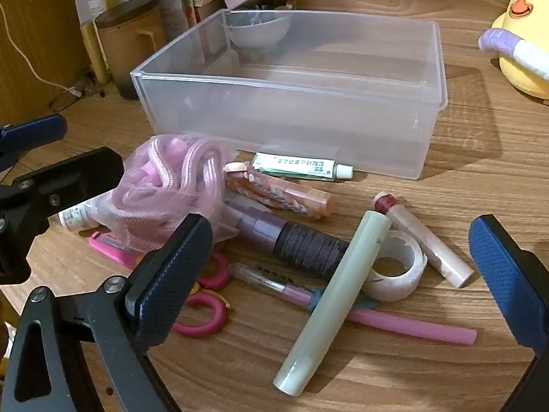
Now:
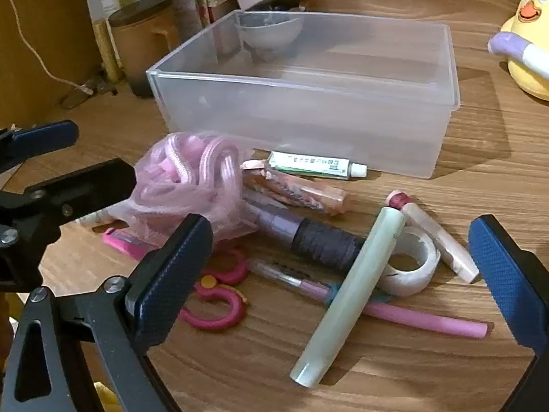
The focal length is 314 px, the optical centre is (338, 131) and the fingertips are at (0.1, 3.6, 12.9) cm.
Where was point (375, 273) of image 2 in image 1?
[359, 278]
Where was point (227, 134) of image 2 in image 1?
[210, 136]
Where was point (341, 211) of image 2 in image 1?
[325, 214]
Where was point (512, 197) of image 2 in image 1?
[505, 198]
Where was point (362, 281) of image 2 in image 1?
[346, 286]
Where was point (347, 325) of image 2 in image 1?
[331, 331]
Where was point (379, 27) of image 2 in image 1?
[367, 25]
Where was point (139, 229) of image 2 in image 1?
[120, 234]
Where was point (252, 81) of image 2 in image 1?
[237, 82]
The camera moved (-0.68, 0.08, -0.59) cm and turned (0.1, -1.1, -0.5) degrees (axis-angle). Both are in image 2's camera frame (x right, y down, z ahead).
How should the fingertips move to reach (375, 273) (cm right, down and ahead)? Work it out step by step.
Same point in image 1: (359, 278)
Lens distortion: too large to triangulate
Depth by eye ≈ 14.9 cm
Right of the camera ≈ 1.9 cm
Down from the camera ≈ 7.3 cm
From the fingertips = (right, down, depth) − fingertips = (1.9, 7.3, 14.9) − (0.1, 3.6, 12.9) = (1.8, 3.7, 2.0) cm
Is that point where the fingertips would close? no
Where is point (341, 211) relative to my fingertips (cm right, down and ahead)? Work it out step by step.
Same point in image 1: (325, 214)
Lens distortion: small
With the camera's turn undone = (325, 214) rotated by (-0.1, 1.1, 0.5) degrees = (330, 214)
Parallax in x = 330 − 341 = -11 px
Pixels from centre = 330 − 338 = -8 px
Depth = (focal length × move right − pixels from centre × move ahead) / parallax = (314 × (-0.68) − (-8) × (-0.59)) / (-11) = (-213.52 − 4.72) / (-11) = -218.24 / (-11) = 19.8 cm
Right of the camera = (x − centre x) × depth / focal length = (341 − 338) × 19.8 / 314 = 0.2 cm
Down from the camera = (y − centre y) × depth / focal length = (211 − 131) × 19.8 / 314 = 5.0 cm
From the fingertips = (right, down, depth) − fingertips = (0.2, 5.0, 19.8) − (0.1, 3.6, 12.9) = (0.1, 1.4, 6.9) cm
Is that point where the fingertips would close? no
